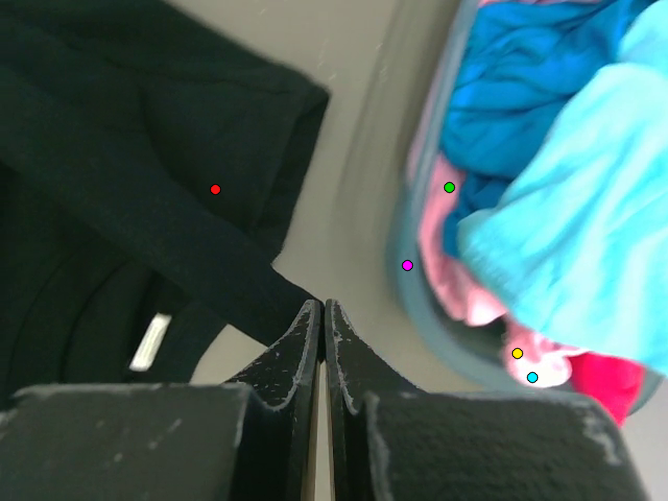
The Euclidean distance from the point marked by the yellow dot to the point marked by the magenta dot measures 0.094 meters.
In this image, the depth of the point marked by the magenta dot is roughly 0.218 meters.
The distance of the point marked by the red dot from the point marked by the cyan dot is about 0.223 meters.
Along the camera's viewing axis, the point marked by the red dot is 0.251 meters out.
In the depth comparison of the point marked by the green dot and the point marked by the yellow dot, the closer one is the point marked by the yellow dot.
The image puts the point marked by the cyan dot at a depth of 0.242 meters.
